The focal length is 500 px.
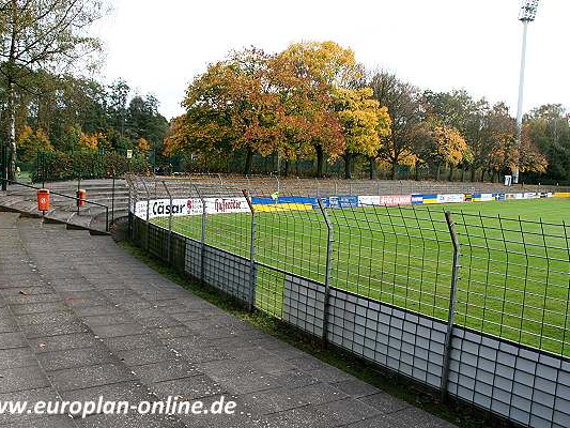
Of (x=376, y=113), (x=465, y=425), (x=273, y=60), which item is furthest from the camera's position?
(x=376, y=113)

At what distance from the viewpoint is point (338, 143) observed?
41672 mm

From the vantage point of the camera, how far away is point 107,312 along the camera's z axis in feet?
25.0

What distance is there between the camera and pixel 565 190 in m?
71.9

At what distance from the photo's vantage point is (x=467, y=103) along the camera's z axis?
77.2 m

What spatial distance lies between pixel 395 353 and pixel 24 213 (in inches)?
659

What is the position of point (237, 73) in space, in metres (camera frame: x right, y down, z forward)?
(-3.59, -10.72, 38.24)

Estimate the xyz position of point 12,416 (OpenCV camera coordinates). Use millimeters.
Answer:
(-2273, 1689, 4142)

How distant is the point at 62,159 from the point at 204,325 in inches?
1178

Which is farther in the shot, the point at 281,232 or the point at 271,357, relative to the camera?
the point at 281,232

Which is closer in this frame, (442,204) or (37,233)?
(37,233)

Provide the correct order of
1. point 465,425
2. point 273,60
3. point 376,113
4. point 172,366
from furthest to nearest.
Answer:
1. point 376,113
2. point 273,60
3. point 172,366
4. point 465,425

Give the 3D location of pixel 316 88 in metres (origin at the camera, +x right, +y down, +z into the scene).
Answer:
(2.53, -10.27, 41.16)

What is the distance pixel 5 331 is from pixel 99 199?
18954 millimetres

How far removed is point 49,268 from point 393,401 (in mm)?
8285

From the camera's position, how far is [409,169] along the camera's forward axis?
236 feet

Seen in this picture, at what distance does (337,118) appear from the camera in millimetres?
44897

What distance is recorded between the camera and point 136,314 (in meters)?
7.70

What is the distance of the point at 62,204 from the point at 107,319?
15507mm

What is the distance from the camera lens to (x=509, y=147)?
7173cm

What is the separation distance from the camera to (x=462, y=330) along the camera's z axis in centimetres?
471

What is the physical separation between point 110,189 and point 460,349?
1000 inches

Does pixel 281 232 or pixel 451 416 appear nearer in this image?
pixel 451 416
